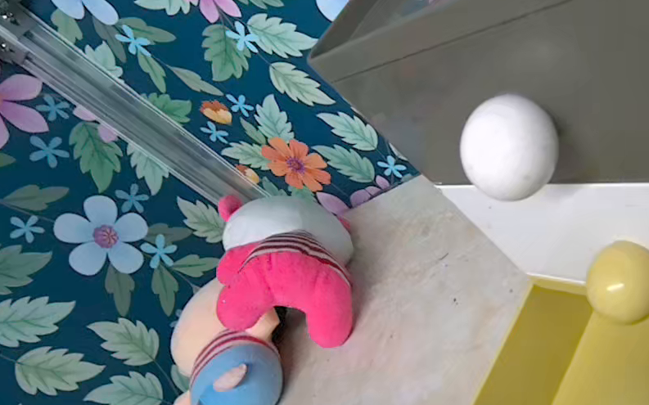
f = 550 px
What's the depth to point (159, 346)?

Approx. 760 millimetres

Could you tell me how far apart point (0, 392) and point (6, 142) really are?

Approx. 241 millimetres

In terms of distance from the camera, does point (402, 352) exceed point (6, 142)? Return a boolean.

False

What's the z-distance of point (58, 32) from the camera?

Approx. 753 millimetres

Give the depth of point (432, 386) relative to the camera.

Approx. 396 millimetres

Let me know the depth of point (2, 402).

Approx. 671 millimetres

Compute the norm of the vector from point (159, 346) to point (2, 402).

Approx. 146 millimetres

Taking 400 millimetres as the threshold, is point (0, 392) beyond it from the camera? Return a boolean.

True

